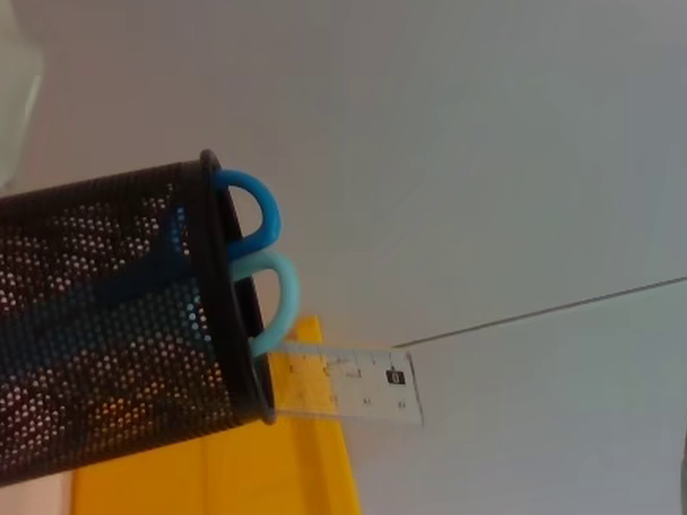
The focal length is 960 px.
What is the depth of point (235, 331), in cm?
24.6
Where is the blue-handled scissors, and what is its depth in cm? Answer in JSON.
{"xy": [260, 262], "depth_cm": 25.4}
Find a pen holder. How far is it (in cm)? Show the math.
Location: (85, 348)
Opposite edges: (68, 185), (129, 452)
Size in pixels = √((129 - 68)² + (452 - 185)²) = 274 px
Actual size ≈ 7.4 cm
Depth = focal length × actual size / size in pixels = 960 × 7.4 / 274 = 25.9 cm
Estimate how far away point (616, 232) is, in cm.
50.6
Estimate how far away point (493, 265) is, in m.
0.497
